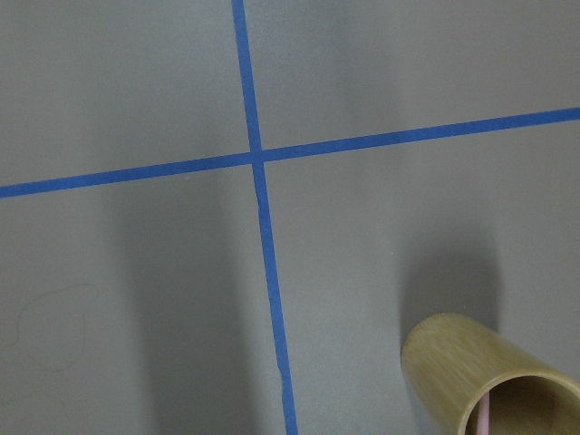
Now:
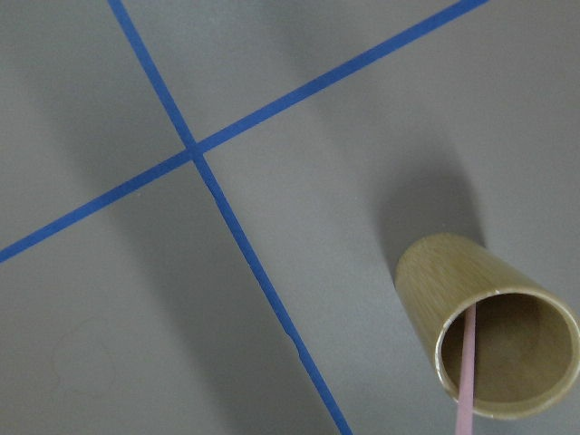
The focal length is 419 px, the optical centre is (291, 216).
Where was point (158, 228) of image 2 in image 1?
[191, 217]
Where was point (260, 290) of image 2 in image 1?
[268, 313]
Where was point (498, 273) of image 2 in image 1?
[535, 358]
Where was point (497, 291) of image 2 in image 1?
[538, 372]
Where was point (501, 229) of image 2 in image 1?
[516, 329]
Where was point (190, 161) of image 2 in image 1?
[249, 165]
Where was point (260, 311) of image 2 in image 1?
[260, 334]
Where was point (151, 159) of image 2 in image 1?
[213, 150]
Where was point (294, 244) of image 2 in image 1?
[319, 278]
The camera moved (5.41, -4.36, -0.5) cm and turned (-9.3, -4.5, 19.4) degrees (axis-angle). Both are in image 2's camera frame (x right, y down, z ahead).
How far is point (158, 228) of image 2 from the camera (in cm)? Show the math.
In image 1: (191, 217)
Lens distortion: small
Without the rotation = (191, 217) rotated by (9.3, 4.5, -19.4) degrees = (219, 178)
Parallax in x = 219 - 158 = 61 px
Pixels from centre = 219 - 291 = -72 px
Depth = (focal length * move right - pixels from centre * move ahead) / parallax = (419 * 5.41 - (-72) * (-0.5)) / 61 = (2266.79 - 36) / 61 = 2230.79 / 61 = 36.6 cm
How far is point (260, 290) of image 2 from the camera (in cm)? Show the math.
In image 1: (268, 313)
Lens distortion: small
Without the rotation = (268, 313) rotated by (9.3, 4.5, -19.4) degrees = (322, 241)
Parallax in x = 322 - 260 = 62 px
Pixels from centre = 322 - 291 = 31 px
Depth = (focal length * move right - pixels from centre * move ahead) / parallax = (419 * 5.41 - 31 * (-0.5)) / 62 = (2266.79 - (-15.5)) / 62 = 2282.29 / 62 = 36.8 cm
